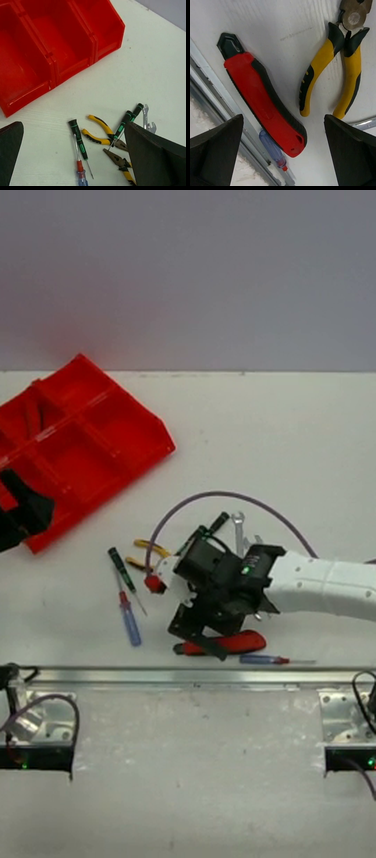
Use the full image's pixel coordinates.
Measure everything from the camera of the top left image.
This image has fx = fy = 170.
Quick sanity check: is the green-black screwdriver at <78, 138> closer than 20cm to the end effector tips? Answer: no
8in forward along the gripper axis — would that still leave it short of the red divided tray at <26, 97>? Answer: no
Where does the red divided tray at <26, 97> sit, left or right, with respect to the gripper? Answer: That's left.
